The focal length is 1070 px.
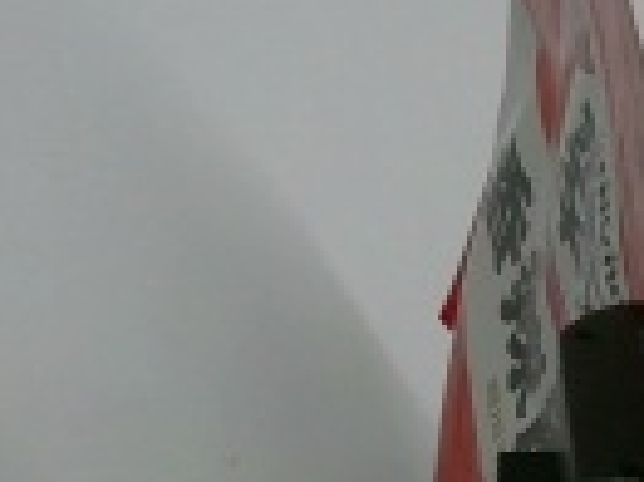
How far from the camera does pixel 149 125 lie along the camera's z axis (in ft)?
1.36

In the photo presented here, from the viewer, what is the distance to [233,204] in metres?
0.40

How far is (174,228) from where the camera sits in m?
0.40

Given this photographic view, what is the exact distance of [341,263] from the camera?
1.270 ft

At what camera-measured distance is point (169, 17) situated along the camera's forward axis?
1.431ft

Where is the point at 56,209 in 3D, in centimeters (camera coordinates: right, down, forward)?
(-8.9, -1.0, 40.3)

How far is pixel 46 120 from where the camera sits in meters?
0.42

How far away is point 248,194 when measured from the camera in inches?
15.81

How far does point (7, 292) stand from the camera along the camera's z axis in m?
0.39

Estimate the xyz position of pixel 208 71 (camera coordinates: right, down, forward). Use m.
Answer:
(-0.039, -0.063, 0.424)

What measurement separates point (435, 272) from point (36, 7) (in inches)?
7.20

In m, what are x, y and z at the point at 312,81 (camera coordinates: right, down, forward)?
(-0.001, -0.060, 0.420)

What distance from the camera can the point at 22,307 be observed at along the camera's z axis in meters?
0.39
